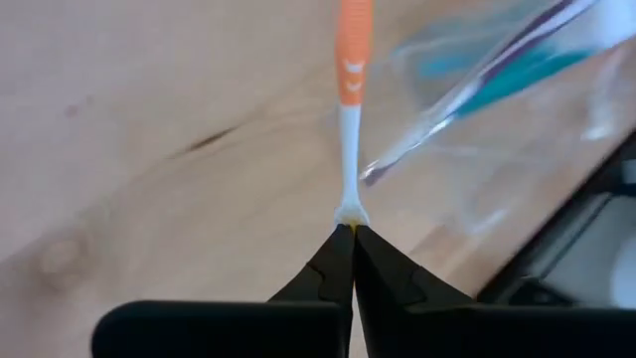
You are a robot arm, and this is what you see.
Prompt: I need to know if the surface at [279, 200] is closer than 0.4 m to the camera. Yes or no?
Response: yes

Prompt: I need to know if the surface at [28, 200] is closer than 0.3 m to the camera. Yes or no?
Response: yes

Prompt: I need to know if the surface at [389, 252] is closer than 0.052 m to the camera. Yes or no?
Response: no

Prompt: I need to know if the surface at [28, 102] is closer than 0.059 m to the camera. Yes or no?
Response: no

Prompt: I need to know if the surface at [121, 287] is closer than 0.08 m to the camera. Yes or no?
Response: no

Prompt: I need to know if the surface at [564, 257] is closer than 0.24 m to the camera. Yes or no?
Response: no

